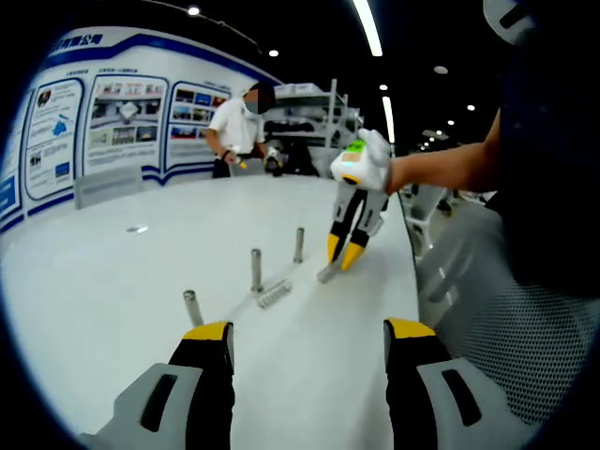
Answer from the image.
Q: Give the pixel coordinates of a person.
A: (239, 127)
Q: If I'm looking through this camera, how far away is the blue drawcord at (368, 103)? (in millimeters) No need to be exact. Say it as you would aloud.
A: Can't see any blue drawcord
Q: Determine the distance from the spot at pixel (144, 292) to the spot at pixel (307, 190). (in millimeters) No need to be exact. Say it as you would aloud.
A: Eight hundred ninety-nine millimetres
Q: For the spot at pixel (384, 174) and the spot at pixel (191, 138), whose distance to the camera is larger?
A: The spot at pixel (191, 138)
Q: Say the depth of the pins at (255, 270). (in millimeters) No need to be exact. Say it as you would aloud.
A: Two hundred twenty-eight millimetres
